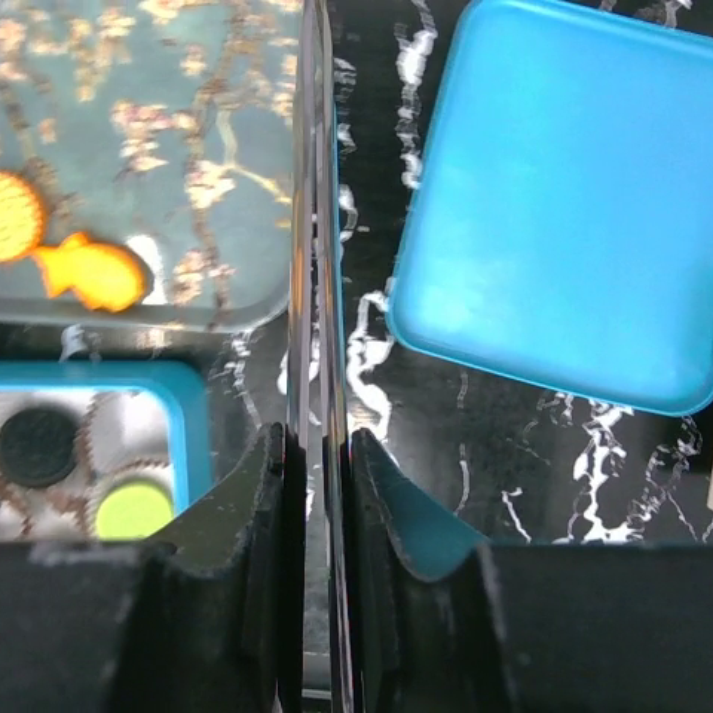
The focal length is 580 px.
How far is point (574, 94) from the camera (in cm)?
29.9
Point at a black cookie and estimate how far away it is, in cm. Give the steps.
Pixel: (36, 438)
Opposite edges: (37, 407), (37, 487)
Size in the image = 487 - 407 = 80 px
Physical size ≈ 4.5 cm
Distance = focal length × physical size / size in the image = 580 × 4.5 / 80 = 32.6 cm
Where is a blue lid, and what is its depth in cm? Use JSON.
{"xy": [608, 177], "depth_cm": 30.5}
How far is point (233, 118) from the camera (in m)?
0.307
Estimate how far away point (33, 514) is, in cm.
33.7
